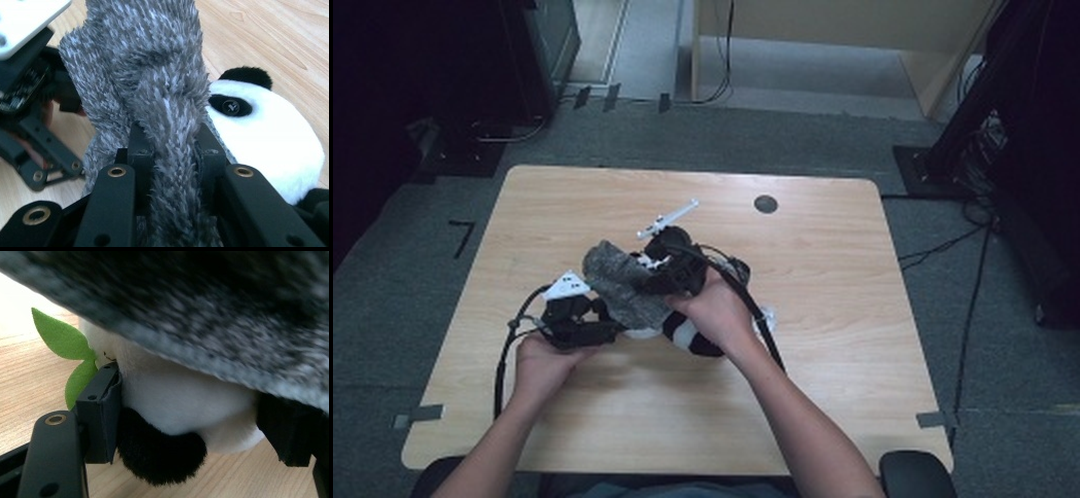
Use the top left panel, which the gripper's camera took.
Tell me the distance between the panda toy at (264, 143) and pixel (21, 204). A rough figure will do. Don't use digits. Twenty-five centimetres.
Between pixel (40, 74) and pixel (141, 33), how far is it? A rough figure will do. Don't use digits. Ten centimetres.
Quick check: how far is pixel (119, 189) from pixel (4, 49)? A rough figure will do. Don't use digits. Nine centimetres.
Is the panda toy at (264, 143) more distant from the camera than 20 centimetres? No.
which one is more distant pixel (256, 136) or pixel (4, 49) Pixel (256, 136).
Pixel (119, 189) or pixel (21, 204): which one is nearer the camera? Pixel (119, 189).
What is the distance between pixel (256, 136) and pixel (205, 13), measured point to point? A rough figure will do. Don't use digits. Twenty-two centimetres.
